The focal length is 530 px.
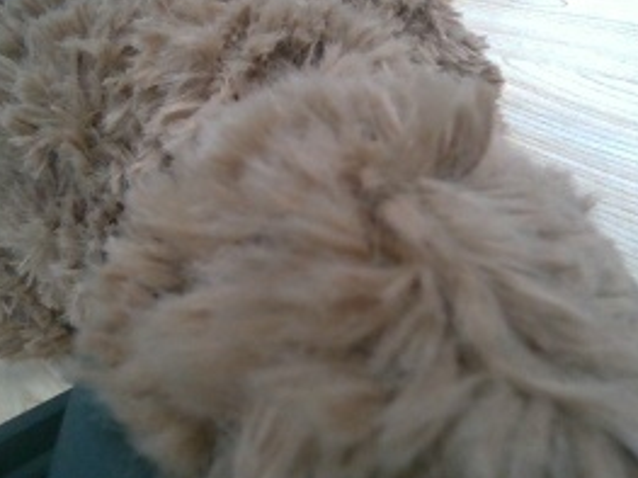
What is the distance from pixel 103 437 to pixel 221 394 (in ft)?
0.054

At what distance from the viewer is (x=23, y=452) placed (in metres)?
0.070

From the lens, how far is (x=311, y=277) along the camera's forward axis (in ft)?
0.213

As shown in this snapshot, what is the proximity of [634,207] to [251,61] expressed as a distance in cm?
13.7

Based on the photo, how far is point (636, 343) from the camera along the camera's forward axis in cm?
6.6

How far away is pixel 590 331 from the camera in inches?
2.51

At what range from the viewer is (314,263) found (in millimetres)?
66

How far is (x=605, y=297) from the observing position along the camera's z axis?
68mm

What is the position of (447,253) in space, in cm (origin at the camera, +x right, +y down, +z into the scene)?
(1.6, 0.2, 6.6)

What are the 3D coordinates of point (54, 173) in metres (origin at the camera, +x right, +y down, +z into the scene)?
(-0.055, -0.014, 0.107)

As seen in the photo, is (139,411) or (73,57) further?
(73,57)

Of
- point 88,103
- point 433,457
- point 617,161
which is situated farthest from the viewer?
point 617,161

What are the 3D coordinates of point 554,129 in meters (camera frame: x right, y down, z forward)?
(0.089, -0.041, 0.200)

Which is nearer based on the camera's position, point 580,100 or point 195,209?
point 195,209

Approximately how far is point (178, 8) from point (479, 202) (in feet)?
0.220

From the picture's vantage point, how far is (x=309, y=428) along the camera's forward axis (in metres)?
0.057

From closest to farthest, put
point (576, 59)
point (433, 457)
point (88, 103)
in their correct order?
1. point (433, 457)
2. point (88, 103)
3. point (576, 59)

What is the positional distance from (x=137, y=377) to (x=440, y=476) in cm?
3.7

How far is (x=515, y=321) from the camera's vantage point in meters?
0.063

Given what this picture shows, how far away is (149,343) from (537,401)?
0.046 meters

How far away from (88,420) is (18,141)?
0.071m

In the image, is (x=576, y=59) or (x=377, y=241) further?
(x=576, y=59)

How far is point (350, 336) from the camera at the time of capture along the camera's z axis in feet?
0.201
